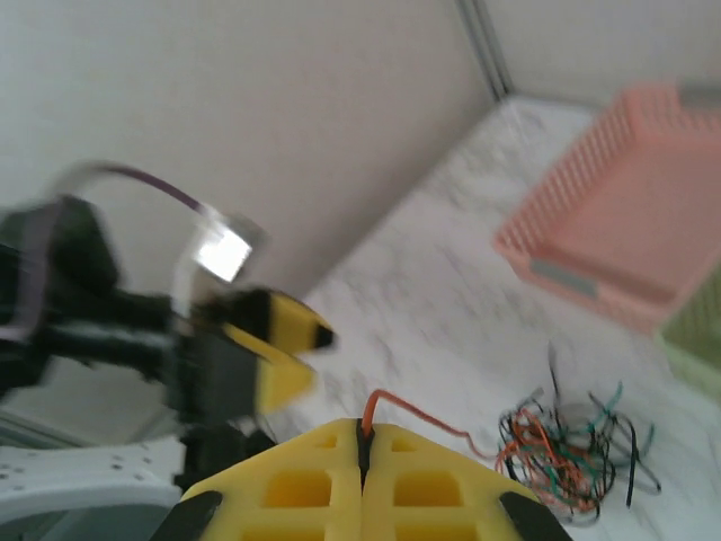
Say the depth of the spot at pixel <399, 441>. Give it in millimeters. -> 81
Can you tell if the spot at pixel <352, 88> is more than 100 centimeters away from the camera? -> no
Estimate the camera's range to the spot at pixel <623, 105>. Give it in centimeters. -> 57.3
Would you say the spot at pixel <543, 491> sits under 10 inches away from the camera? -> no
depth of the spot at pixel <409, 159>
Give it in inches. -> 33.7
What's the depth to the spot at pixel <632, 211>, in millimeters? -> 548
